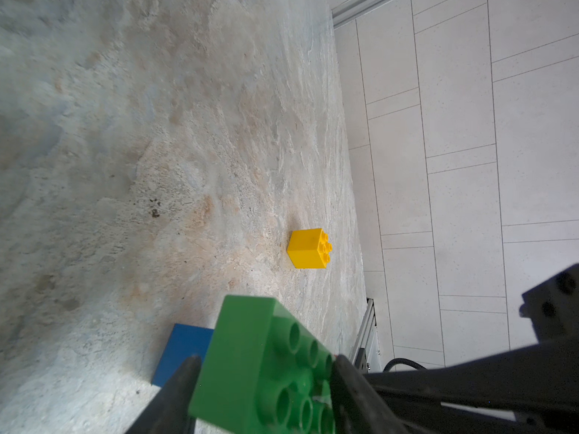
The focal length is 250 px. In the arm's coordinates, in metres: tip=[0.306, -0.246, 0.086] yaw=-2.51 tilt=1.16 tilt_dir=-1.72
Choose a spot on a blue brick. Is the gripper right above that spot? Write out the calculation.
Blue brick: pixel (182, 347)
Where the gripper would land: (265, 363)
Gap right in the picture ≈ 0.012 m (as if seen from straight overhead; perspective puts the point's pixel left of the landing spot)
Gap up in the picture ≈ -0.002 m
Picture right, in the arm's axes = (cos(yaw), sin(yaw)) = (cos(-2.51), sin(-2.51)) = (-0.807, -0.590)
Picture up, in the arm's axes = (-sin(yaw), cos(yaw)) = (0.590, -0.807)
Move = gap right * picture right + gap up * picture up = 0.012 * (-0.807, -0.590) + (-0.002) * (0.590, -0.807) = (-0.011, -0.005) m
New position = tip + move = (0.306, -0.246) + (-0.011, -0.005) = (0.295, -0.251) m
Distance to move = sqrt((-0.011)^2 + (-0.005)^2) = 0.012 m
Lined up (within 0.02 m)? 0.012 < 0.02, so yes
